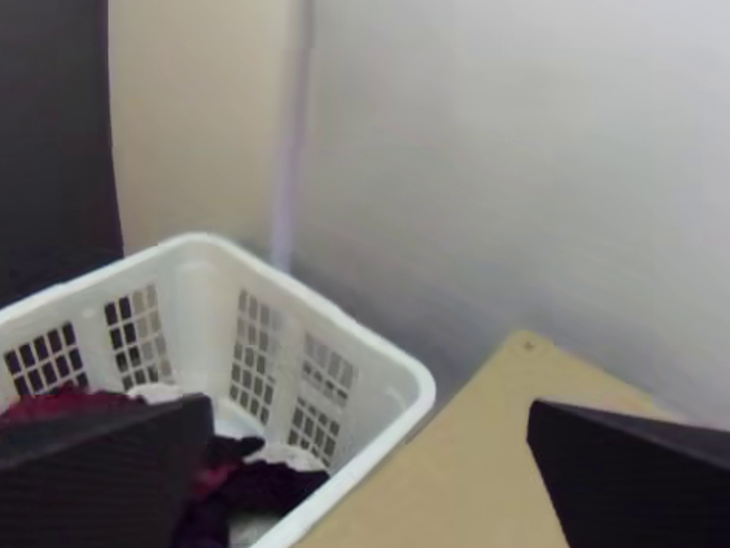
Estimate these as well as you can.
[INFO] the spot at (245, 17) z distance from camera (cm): 72.4
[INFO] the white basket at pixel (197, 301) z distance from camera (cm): 71.6
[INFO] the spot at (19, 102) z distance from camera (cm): 88.3
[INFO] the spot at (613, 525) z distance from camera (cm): 7.2
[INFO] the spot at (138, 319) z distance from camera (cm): 66.5
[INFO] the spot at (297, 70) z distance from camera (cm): 73.5
